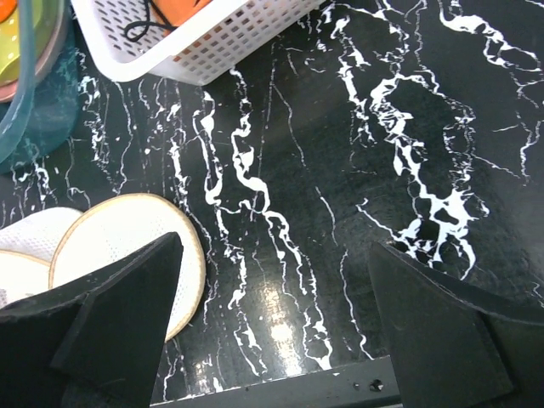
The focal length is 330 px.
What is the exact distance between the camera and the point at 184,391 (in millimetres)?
316

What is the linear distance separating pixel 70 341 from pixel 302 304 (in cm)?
23.3

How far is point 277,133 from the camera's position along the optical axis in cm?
31.5

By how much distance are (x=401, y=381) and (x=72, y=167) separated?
42.9 cm

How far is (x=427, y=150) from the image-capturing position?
267 millimetres

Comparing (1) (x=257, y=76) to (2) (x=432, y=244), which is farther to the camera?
(1) (x=257, y=76)

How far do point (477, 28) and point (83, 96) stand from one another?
1.417 ft

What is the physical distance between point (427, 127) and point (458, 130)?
2.3cm

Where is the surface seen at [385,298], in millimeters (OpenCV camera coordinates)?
(42, 35, 127)

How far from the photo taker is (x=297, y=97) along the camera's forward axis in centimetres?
31.3

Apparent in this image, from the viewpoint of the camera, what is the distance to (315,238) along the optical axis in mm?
290

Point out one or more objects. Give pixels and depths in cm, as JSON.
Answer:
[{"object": "white plate", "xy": [127, 229], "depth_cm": 34.1}]

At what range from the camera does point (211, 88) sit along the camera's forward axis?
1.143 feet

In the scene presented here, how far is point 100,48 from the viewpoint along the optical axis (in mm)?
263

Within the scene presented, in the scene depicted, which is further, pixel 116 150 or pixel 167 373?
pixel 116 150

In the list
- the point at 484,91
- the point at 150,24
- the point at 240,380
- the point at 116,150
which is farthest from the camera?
the point at 116,150

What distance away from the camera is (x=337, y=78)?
0.989 feet

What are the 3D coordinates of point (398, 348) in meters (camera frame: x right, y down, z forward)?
(0.043, 0.049, 0.114)
